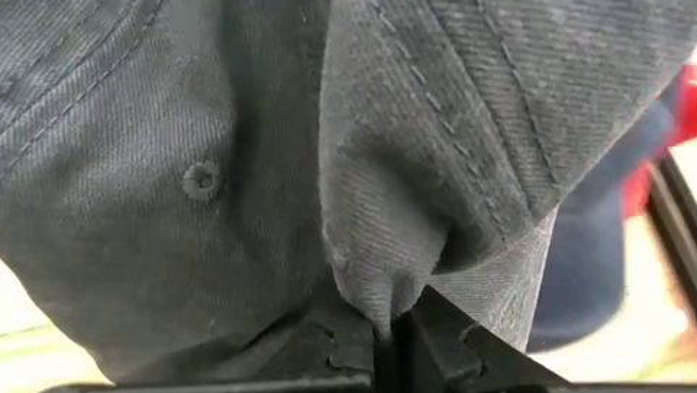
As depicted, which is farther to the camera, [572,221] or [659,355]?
[659,355]

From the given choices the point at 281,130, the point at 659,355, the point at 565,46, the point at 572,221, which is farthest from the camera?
the point at 659,355

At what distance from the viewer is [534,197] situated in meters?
0.077

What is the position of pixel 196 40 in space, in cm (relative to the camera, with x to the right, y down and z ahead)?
(-2.9, -3.0, 8.8)

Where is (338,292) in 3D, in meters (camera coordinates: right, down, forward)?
(-0.002, 0.018, 0.087)

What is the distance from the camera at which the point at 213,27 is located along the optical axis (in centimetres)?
8.9

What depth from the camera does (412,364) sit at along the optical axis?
77mm

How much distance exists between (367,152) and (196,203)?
0.126ft

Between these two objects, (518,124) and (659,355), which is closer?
(518,124)

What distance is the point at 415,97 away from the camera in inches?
2.74

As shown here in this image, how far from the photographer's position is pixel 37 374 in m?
0.382

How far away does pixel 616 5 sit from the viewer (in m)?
0.067

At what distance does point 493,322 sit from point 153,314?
0.076 m

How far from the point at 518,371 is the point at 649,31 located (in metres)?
0.052

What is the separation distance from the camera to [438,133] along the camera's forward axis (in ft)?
0.232

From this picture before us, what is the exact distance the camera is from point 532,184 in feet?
0.249

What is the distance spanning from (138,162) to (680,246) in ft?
2.463

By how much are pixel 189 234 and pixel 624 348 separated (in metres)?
0.628

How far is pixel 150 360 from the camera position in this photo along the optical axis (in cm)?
10.9

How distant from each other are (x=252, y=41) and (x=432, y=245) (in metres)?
0.051

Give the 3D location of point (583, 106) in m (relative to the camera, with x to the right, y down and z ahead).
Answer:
(0.036, -0.014, 0.072)

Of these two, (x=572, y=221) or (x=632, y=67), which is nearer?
(x=632, y=67)

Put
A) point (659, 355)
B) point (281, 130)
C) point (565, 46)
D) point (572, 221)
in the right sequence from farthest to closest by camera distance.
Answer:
point (659, 355) > point (572, 221) > point (281, 130) > point (565, 46)
